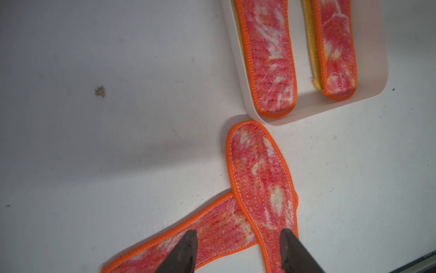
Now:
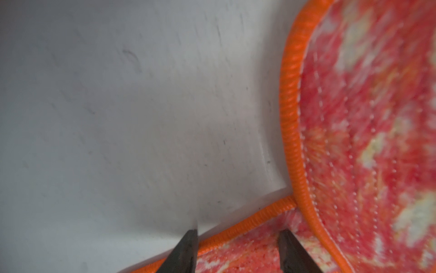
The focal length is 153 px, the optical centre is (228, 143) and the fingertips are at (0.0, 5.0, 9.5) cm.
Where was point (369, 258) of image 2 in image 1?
[265, 223]
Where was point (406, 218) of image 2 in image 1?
[273, 199]
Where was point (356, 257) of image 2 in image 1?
[259, 222]
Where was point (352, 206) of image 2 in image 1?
[253, 192]
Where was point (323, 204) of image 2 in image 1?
[242, 190]
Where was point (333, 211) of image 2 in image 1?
[246, 194]
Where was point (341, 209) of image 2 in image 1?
[249, 193]
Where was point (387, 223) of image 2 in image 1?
[267, 201]
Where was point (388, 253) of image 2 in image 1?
[272, 220]
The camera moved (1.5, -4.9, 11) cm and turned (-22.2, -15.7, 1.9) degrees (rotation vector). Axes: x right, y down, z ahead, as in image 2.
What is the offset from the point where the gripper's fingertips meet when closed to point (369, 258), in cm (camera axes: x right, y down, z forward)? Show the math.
In image 1: (265, 223)
Lens distortion: small
Without the rotation = (265, 223) rotated by (22.2, 15.7, -1.9) degrees = (308, 160)
Shift in y = 160 - 258 = -98 px
Pixels from centre = 160 - 143 = 17 px
Depth = (focal length · move down - pixels from centre · move ahead) / shift = (153 · (-4.9) - 17 · 11) / (-98) = (-749.7 - 187) / (-98) = -936.7 / (-98) = 9.6 cm
Right of the camera ≈ 8.9 cm
Down from the camera ≈ 6.7 cm
Offset = (right, down, depth) - fingertips = (8.9, 6.7, 9.6) - (0.0, 5.0, 9.5) = (8.9, 1.7, 0.1) cm
Between the fingers? no
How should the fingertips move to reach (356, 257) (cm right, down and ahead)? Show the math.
In image 1: (259, 222)
Lens distortion: small
Without the rotation = (259, 222) rotated by (22.2, 15.7, -1.9) degrees = (302, 159)
Shift in y = 159 - 257 = -98 px
Pixels from centre = 159 - 143 = 16 px
Depth = (focal length · move down - pixels from centre · move ahead) / shift = (153 · (-4.9) - 16 · 11) / (-98) = (-749.7 - 176) / (-98) = -925.7 / (-98) = 9.4 cm
Right of the camera ≈ 7.9 cm
Down from the camera ≈ 6.6 cm
Offset = (right, down, depth) - fingertips = (7.9, 6.6, 9.4) - (0.0, 5.0, 9.5) = (7.9, 1.6, -0.1) cm
Between the fingers? no
